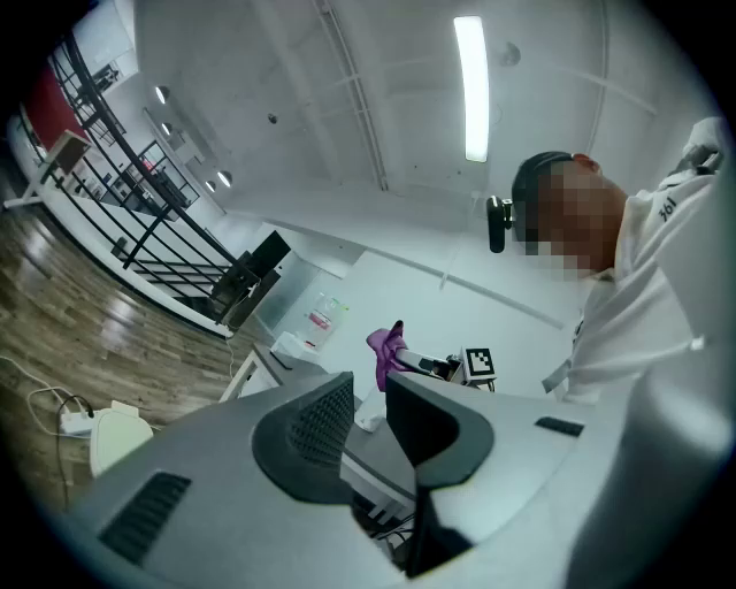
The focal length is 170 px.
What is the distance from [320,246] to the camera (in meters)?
5.015

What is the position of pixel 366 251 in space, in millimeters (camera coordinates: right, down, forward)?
(-35, -481, 2174)

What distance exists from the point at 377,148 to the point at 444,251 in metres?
1.784

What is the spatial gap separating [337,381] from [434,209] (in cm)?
263.8

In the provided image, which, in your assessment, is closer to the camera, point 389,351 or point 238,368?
point 389,351

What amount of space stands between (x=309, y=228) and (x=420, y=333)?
2.381 meters

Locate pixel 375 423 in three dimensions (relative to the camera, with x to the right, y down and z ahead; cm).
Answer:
(3.4, 70.7, 78.1)

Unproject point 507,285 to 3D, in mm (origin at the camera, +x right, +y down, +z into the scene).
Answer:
(1346, -33, 1434)

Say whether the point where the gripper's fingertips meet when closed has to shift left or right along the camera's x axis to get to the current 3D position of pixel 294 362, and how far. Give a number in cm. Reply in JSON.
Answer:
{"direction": "left", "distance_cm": 52.4}

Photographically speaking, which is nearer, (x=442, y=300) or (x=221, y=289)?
(x=442, y=300)

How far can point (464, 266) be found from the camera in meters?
1.674

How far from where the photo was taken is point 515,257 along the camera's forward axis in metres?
1.565

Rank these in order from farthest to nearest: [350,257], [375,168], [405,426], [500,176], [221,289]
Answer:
[350,257]
[221,289]
[375,168]
[500,176]
[405,426]

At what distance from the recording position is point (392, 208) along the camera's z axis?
2480 mm

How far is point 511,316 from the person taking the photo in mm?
1295

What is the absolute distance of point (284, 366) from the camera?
3.021ft

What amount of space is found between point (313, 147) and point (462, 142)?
8.941ft

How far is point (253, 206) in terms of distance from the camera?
13.303 feet

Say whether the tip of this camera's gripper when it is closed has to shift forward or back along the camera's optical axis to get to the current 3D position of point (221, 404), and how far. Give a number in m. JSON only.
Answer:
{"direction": "back", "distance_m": 0.055}

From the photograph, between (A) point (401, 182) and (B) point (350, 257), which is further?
(B) point (350, 257)

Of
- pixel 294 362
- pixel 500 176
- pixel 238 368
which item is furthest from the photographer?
pixel 238 368

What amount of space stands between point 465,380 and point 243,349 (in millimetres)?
2997

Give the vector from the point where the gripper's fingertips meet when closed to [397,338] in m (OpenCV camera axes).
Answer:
(0.049, 0.047, 0.234)

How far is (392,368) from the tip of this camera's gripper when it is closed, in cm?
23.0

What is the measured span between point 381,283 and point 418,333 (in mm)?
650

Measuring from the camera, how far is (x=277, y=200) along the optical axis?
3766 mm

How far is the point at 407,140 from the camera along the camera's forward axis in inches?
72.62
